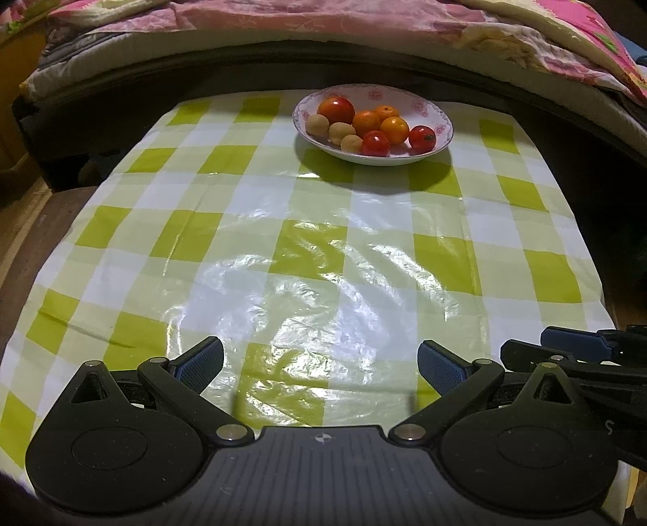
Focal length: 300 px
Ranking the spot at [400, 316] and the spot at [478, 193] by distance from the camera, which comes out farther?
spot at [478, 193]
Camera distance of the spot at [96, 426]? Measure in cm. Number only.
5.0
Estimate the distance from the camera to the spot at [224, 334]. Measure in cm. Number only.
19.9
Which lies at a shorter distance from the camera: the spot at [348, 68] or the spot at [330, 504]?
spot at [330, 504]
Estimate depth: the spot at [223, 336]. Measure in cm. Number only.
19.8
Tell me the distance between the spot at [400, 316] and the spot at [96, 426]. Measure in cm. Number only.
19.2
